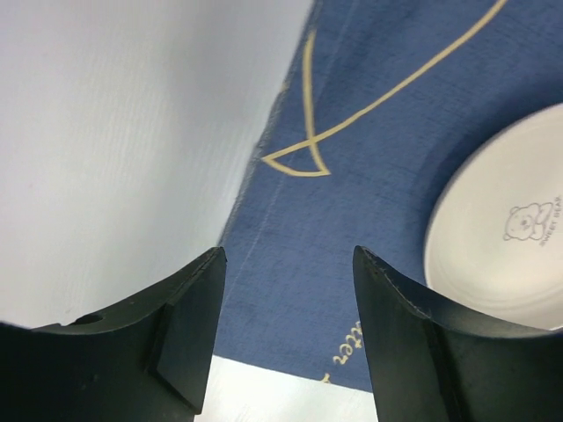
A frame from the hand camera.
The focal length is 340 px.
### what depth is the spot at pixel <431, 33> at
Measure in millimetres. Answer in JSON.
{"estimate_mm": 207}

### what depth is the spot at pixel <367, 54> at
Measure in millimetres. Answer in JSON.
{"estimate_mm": 208}

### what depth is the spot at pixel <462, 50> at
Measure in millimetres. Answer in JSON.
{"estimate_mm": 213}

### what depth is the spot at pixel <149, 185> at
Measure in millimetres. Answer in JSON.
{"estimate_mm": 235}

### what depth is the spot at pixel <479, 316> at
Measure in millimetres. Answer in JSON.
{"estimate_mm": 75}

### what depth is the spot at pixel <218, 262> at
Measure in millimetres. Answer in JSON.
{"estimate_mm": 134}

